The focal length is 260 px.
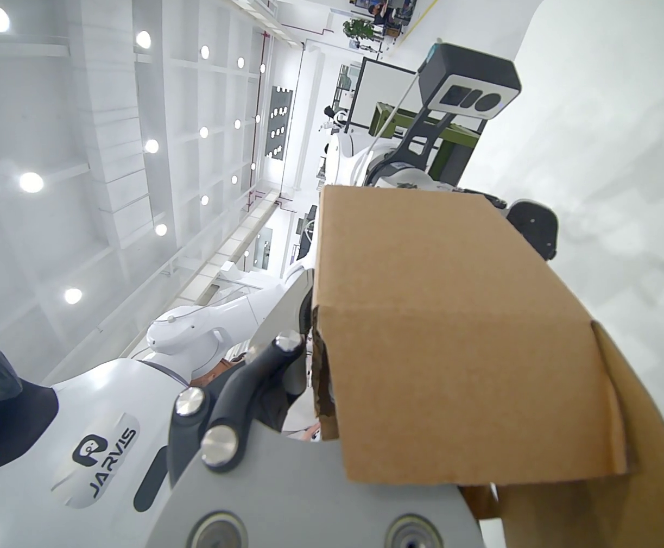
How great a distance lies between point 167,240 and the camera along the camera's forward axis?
4.99 meters

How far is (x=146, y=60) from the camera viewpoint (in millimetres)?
3433

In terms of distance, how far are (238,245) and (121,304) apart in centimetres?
264.2

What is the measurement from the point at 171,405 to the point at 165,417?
0.073 ft

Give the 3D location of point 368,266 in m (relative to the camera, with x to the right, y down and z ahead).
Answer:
(0.011, -0.003, 0.081)

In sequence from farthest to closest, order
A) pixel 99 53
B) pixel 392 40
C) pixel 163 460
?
1. pixel 392 40
2. pixel 99 53
3. pixel 163 460

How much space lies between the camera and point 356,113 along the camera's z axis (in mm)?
1331

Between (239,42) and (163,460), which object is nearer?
(163,460)

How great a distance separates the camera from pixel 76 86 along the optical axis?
2930mm

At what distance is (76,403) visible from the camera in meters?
0.31

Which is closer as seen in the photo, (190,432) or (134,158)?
(190,432)

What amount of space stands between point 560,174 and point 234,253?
634.8 centimetres

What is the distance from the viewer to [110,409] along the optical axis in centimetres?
30.8

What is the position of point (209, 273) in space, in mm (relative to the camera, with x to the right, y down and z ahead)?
(-2768, -56, 5753)

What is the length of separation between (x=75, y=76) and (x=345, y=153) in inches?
193.82

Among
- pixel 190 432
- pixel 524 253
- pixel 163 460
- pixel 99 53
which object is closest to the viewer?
pixel 190 432

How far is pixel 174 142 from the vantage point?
167.50 inches

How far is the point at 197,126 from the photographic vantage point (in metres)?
4.58

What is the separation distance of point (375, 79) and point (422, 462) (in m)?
1.60

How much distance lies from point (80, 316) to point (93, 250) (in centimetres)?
104.5

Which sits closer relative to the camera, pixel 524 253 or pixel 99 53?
pixel 524 253

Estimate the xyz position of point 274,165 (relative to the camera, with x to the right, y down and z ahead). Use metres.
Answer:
(-1.485, -2.813, 6.409)

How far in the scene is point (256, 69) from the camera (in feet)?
17.72
